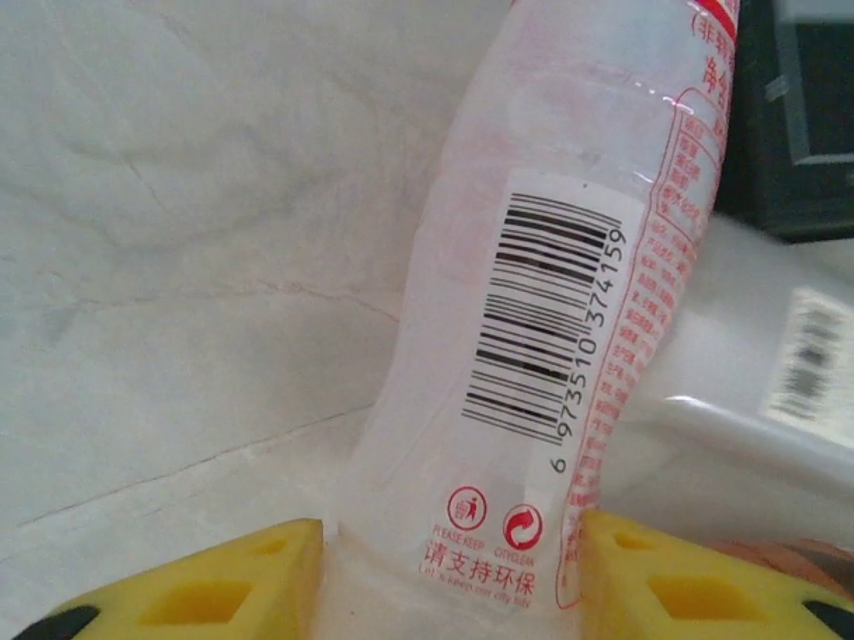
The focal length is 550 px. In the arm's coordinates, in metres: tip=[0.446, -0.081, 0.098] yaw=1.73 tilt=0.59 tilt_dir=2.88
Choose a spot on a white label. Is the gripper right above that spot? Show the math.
White label: at (835, 389)
Where the gripper would land: (446, 547)
Offset right in the image ≈ 0.100 m
Offset up in the image ≈ 0.025 m
Image right, in the arm's axes = (cos(yaw), sin(yaw)) = (cos(1.73), sin(1.73)) = (-0.159, 0.987)
Image up, in the arm's axes = (-sin(yaw), cos(yaw)) = (-0.987, -0.159)
Move = offset right × image right + offset up × image up = 0.100 × (-0.159, 0.987) + 0.025 × (-0.987, -0.159) = (-0.041, 0.095) m
Goal = tip + move = (0.446, -0.081) + (-0.041, 0.095) = (0.405, 0.014) m
Distance to move = √((-0.041)² + 0.095²) = 0.103 m
Lined up (within 0.02 m)? 0.103 ≥ 0.02, so no
